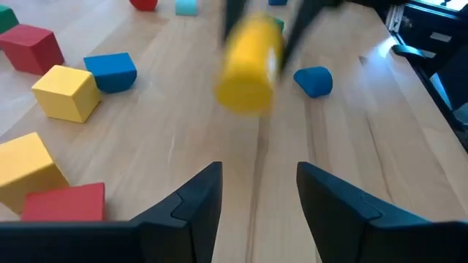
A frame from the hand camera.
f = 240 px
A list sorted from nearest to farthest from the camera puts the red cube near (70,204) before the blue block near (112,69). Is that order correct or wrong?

correct

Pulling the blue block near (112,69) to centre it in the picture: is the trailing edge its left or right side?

left

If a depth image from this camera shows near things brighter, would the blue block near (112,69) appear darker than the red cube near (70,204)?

yes

